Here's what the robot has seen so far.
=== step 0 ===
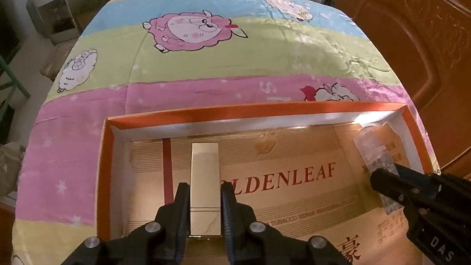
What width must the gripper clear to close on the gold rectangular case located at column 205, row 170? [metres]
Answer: about 0.017 meters
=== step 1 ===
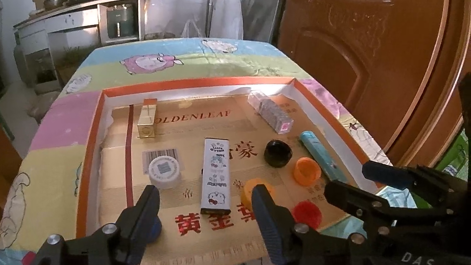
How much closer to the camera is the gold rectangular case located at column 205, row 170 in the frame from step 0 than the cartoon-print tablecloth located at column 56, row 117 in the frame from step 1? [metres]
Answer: 0.120 meters
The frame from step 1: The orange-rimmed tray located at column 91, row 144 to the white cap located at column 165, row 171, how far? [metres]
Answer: about 0.081 meters
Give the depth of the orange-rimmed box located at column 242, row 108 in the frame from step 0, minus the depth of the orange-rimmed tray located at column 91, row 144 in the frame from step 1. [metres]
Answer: -0.046 meters
